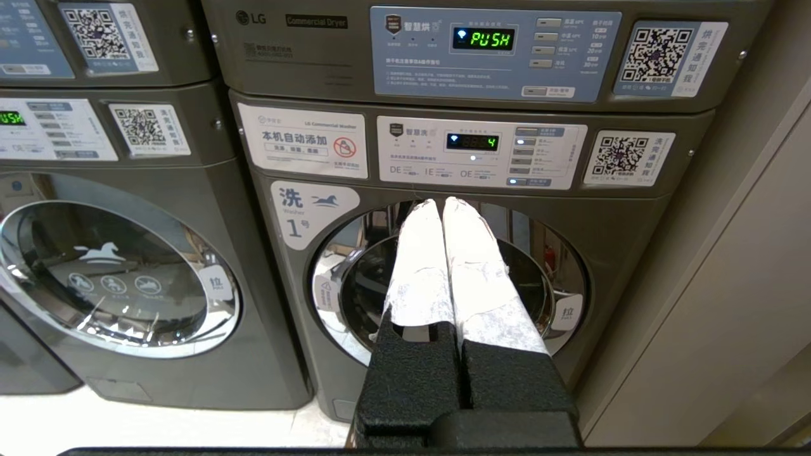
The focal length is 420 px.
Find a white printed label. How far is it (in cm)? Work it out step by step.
Position in the image: (302, 141)
Endpoints: (246, 136), (365, 147)
Apparent size = sqrt((365 - 246)^2 + (147 - 136)^2) = 120 px
Physical size: about 18.3 cm
Distance from the camera = focal length * physical size / apparent size = 420 * 18.3 / 120 = 64.0 cm
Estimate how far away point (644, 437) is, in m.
1.037
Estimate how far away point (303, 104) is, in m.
0.565
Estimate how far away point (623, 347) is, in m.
0.881
